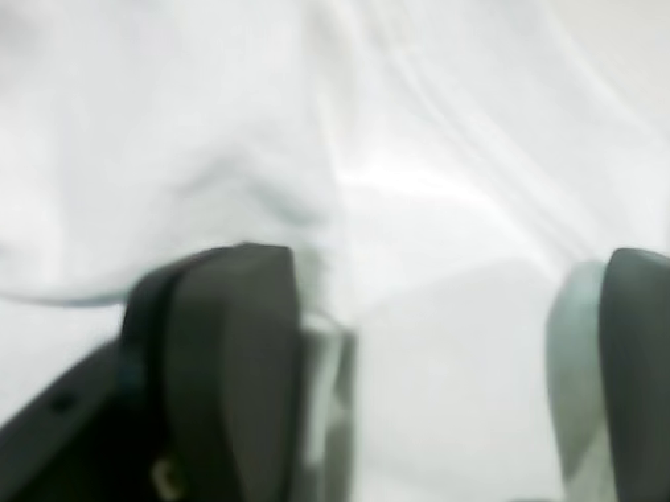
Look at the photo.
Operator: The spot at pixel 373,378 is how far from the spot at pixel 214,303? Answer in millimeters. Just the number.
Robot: 38
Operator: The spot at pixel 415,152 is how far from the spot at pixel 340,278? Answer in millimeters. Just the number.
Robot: 24
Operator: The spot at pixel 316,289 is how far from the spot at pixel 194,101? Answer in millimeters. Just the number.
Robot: 32
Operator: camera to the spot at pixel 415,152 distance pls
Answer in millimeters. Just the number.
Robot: 120
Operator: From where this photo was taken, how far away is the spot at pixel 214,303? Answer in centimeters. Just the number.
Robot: 8.7
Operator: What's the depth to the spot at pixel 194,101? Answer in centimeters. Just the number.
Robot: 11.5
